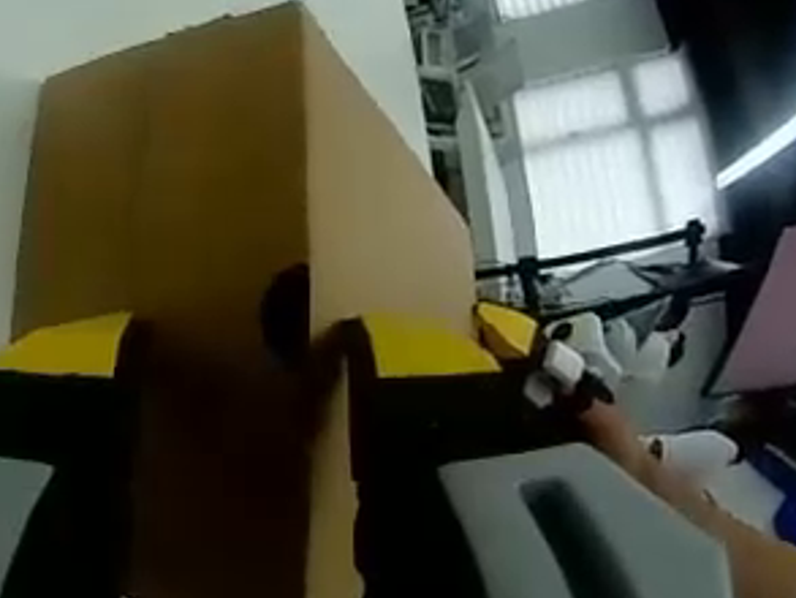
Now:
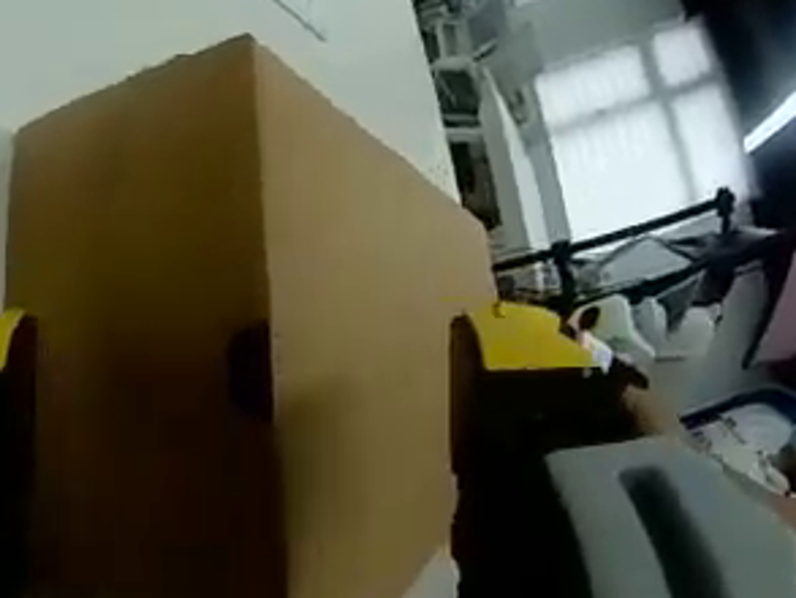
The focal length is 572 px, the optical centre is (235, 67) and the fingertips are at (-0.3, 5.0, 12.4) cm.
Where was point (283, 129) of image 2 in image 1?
[323, 95]
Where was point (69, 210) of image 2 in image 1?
[104, 165]
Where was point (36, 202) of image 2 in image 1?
[64, 156]
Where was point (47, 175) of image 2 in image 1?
[78, 128]
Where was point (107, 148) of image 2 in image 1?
[144, 103]
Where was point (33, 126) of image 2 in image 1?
[62, 77]
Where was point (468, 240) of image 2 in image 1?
[457, 237]
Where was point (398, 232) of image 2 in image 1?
[407, 214]
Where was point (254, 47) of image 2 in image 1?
[301, 13]
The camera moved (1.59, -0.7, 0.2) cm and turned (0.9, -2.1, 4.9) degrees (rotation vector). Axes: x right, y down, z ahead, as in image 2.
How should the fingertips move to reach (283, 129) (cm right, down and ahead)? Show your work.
Match in image 1: (323, 95)
Lens distortion: small
With the camera's turn undone = (323, 95) rotated by (-0.9, 2.1, -4.9) degrees = (347, 96)
Disparity in x = 347 - 283 = 64 px
Pixels from centre = 347 - 235 = 112 px
Depth = (focal length * move right - pixels from centre * move ahead) / disparity = (572 * 1.59 - 112 * 0.2) / 64 = (909.48 - 22.4) / 64 = 887.08 / 64 = 13.9 cm
Right of the camera = (x - centre x) * depth / focal length = (283 - 235) * 13.9 / 572 = 1.2 cm
Down from the camera = (y - centre y) * depth / focal length = (129 - 67) * 13.9 / 572 = 1.5 cm
From the fingertips = (right, down, depth) - fingertips = (1.2, 1.5, 13.9) - (-0.3, 5.0, 12.4) = (1.5, -3.5, 1.5) cm
Between the fingers? no
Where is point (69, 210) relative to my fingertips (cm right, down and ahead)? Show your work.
Match in image 1: (104, 165)
Lens distortion: too large to triangulate
Estimated depth ~ 14.6 cm
Right of the camera ~ -4.5 cm
Down from the camera ~ 3.8 cm
From the fingertips = (right, down, depth) - fingertips = (-4.5, 3.8, 14.6) - (-0.3, 5.0, 12.4) = (-4.2, -1.2, 2.2) cm
Between the fingers? no
